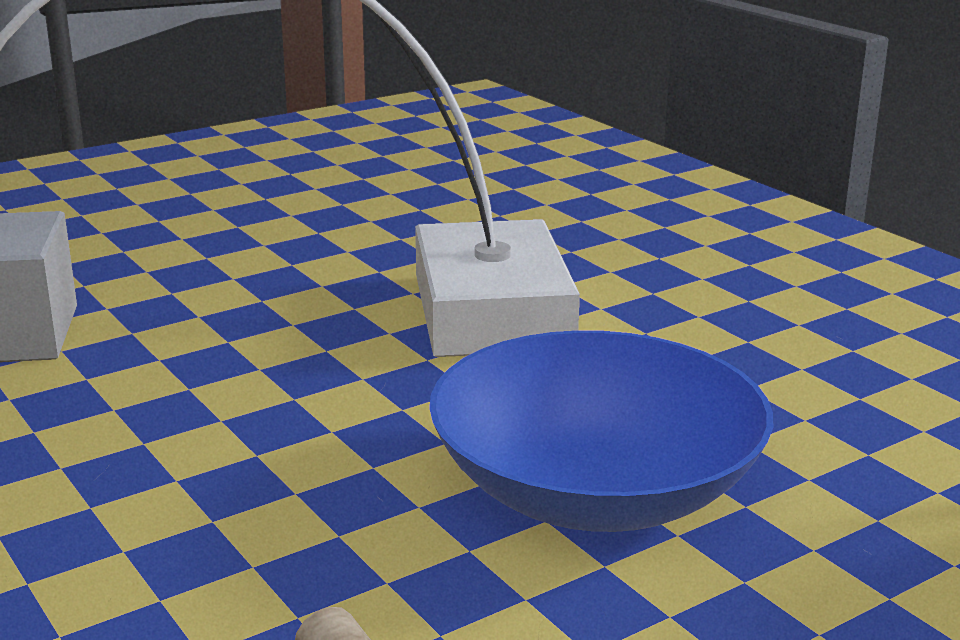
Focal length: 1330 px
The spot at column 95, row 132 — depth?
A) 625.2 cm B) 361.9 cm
B) 361.9 cm
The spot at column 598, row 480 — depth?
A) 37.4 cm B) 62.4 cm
B) 62.4 cm
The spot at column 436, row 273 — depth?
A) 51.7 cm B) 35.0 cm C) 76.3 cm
C) 76.3 cm
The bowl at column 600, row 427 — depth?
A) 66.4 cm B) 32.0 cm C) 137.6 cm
A) 66.4 cm
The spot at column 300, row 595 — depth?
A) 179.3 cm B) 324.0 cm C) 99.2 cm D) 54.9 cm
D) 54.9 cm
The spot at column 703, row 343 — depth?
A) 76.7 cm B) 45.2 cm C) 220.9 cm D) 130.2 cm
A) 76.7 cm
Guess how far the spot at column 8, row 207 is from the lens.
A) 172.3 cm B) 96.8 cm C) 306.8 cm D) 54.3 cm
B) 96.8 cm
